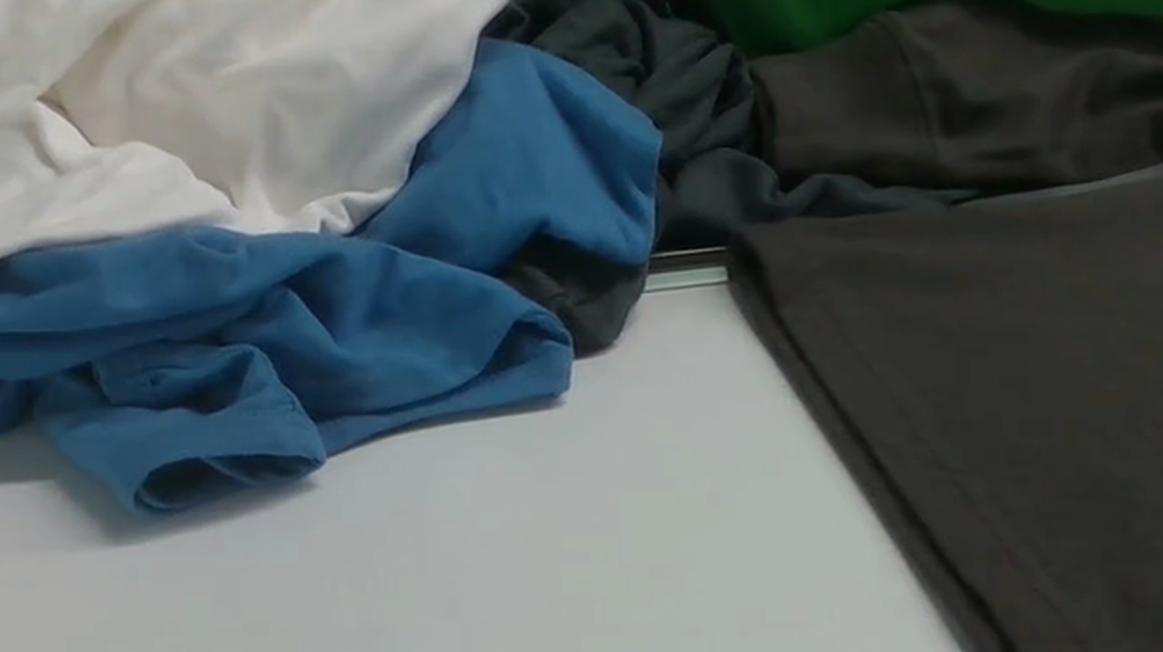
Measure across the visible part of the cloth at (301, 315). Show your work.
Real span ≈ 21.0 cm
Opposite edges: (46, 429), (656, 158)
Span in the image = √((656 − 46)² + (429 − 158)²) = 667 px
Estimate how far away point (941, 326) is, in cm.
50.0
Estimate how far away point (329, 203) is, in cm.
51.8
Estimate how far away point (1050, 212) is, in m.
0.560
